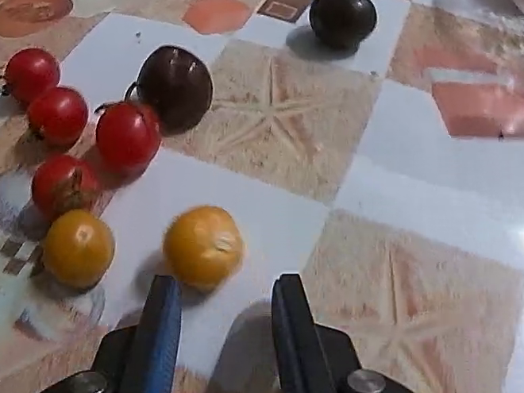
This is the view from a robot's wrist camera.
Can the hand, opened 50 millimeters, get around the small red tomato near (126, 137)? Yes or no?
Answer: yes
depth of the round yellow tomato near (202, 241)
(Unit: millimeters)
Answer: around 127 millimeters
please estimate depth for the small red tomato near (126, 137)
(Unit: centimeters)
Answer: around 14.9 centimeters
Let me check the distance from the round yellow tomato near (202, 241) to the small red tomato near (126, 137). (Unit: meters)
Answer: around 0.043 meters
